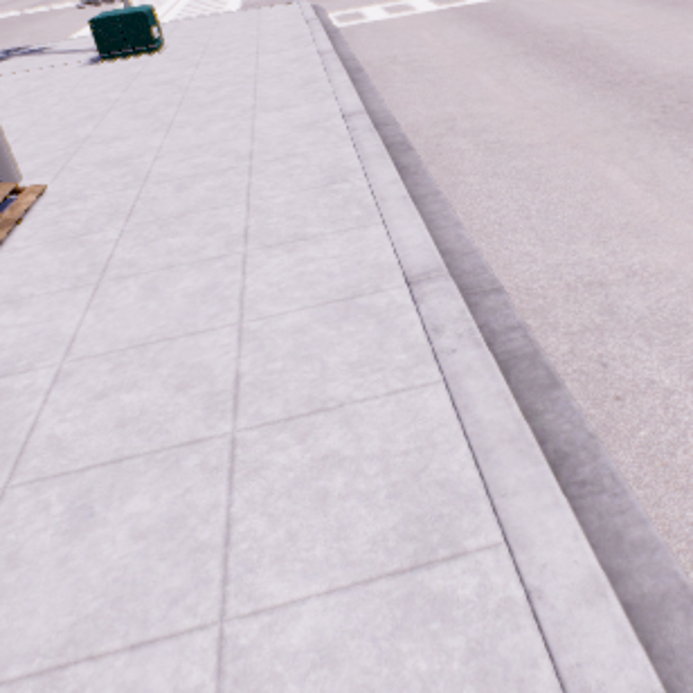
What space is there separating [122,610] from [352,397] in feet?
5.21

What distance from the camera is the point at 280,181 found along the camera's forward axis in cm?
787

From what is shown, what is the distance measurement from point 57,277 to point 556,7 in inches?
537

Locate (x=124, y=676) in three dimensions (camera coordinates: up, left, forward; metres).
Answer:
(-1.27, 0.85, 3.21)

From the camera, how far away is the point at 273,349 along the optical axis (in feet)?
16.4

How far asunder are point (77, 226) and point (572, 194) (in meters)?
5.11

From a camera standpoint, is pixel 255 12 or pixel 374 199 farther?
pixel 255 12

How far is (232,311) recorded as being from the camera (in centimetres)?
558

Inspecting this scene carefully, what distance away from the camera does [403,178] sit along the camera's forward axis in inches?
307

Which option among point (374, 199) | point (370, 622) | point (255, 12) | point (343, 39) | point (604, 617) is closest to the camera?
point (604, 617)

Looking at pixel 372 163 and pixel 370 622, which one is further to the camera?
pixel 372 163

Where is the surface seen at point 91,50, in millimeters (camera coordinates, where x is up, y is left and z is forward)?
(8080, 6808, 19517)

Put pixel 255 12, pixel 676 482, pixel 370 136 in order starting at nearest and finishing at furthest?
1. pixel 676 482
2. pixel 370 136
3. pixel 255 12

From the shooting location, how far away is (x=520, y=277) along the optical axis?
565cm

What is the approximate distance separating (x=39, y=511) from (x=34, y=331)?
7.15 ft

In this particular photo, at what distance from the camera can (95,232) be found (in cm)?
754

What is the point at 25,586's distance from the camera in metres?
3.74

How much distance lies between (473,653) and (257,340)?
278 cm

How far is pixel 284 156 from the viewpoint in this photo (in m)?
8.60

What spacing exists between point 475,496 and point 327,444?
927mm

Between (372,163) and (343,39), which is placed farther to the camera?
(343,39)

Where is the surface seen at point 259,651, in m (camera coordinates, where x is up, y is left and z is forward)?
(-1.19, 0.32, 3.15)

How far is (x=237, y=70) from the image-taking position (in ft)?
45.1
